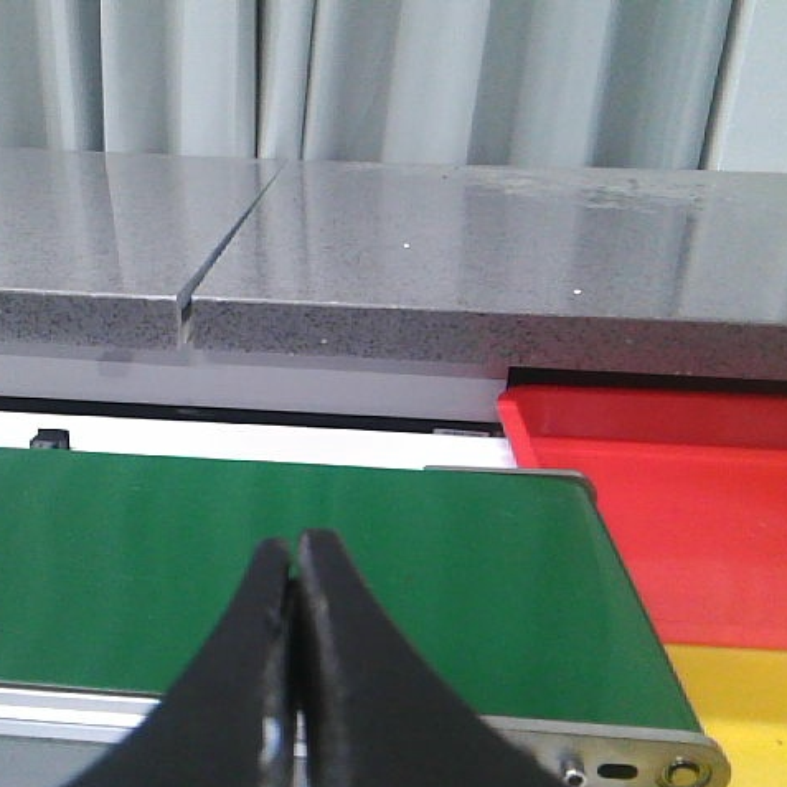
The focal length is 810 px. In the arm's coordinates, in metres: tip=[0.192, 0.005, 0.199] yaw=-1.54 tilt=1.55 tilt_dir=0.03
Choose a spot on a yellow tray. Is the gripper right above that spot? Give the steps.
Yellow tray: at (758, 700)
Spot straight below the gripper: below the image
Offset right in the image: about 0.187 m
Offset up in the image: about 0.167 m
Image right, in the arm's axes = (cos(yaw), sin(yaw)) = (cos(-1.54), sin(-1.54)) = (0.031, -1.000)
Image up, in the arm's axes = (-sin(yaw), cos(yaw)) = (1.000, 0.031)
Move = offset right * image right + offset up * image up = 0.187 * (0.031, -1.000) + 0.167 * (1.000, 0.031) = (0.173, -0.182) m
Target = tip + move = (0.192, 0.005) + (0.173, -0.182) = (0.365, -0.177) m
Length of the move = sqrt(0.173^2 + (-0.182)^2) = 0.251 m
Lined up (within 0.02 m)? 0.251 >= 0.02, so no
